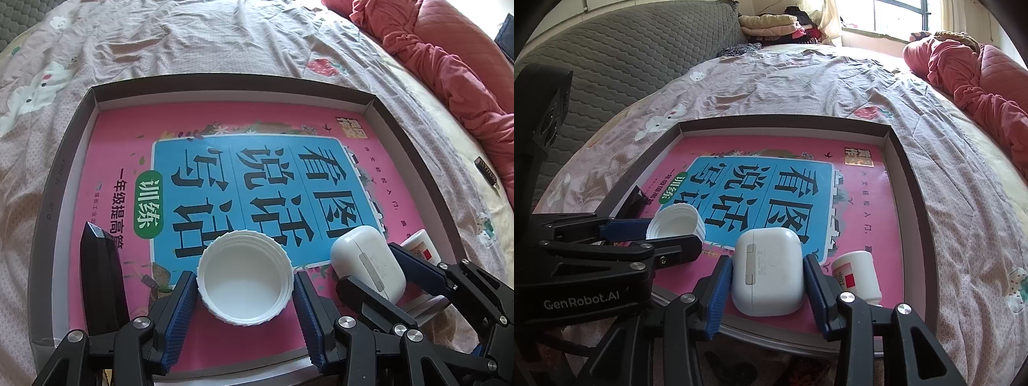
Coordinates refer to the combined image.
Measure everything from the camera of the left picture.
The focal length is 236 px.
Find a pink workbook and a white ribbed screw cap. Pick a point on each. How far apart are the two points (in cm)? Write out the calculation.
Pink workbook: at (212, 137), depth ≈ 18.0 cm
White ribbed screw cap: at (244, 279), depth ≈ 11.9 cm
Offset in the image plane ≈ 9.9 cm
Depth offset = 18.0 - 11.9 = 6.1 cm
Distance = sqrt(offset in the image plane^2 + depth offset^2) = sqrt(9.9^2 + 6.1^2) = 11.6 cm
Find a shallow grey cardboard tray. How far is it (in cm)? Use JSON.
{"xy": [71, 152], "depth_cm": 13.3}
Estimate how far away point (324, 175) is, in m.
0.18
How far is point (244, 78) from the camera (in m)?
0.19
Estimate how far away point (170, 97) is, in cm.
18.7
